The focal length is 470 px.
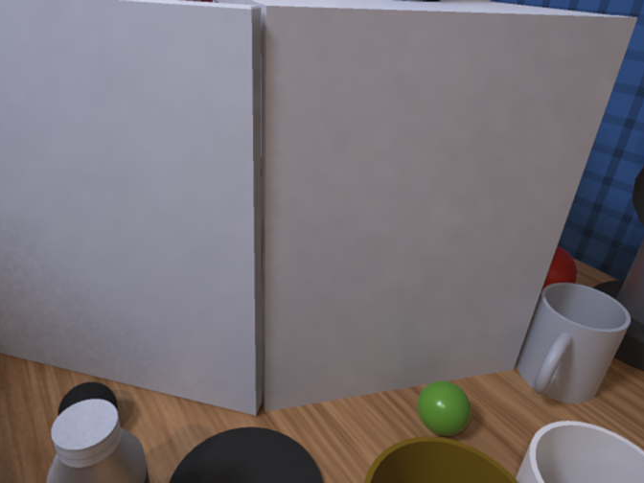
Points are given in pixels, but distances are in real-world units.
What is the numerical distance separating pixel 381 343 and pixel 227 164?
0.19 m

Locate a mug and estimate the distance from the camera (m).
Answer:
(578, 341), 0.379 m

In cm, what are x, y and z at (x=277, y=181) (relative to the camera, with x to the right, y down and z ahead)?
(-2.7, -3.6, 28.2)

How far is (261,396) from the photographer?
0.38 metres

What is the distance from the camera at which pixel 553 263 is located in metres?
0.50

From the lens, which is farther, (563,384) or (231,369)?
(563,384)

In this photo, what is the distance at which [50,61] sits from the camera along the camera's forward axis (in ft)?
0.87

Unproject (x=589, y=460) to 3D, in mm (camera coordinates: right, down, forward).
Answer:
(160, 131, 290)

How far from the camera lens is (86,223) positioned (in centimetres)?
31.5

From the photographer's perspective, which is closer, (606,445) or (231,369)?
(606,445)

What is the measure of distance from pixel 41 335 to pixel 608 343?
1.485 feet

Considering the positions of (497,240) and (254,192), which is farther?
(497,240)

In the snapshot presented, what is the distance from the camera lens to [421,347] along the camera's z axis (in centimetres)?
38.9

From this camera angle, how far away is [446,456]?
26.2cm

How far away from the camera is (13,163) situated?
0.30 metres

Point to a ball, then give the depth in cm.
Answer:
(444, 407), 34.9 cm

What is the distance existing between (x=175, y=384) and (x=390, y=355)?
173mm

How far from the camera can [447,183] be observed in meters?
0.32

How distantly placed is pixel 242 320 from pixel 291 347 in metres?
0.05
